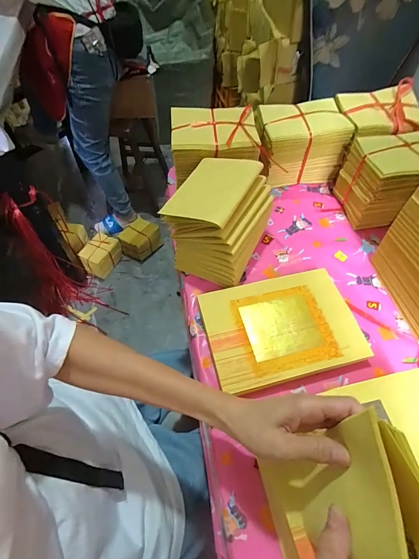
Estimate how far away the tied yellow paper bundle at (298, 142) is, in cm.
64.5
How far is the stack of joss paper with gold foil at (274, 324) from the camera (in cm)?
46.7
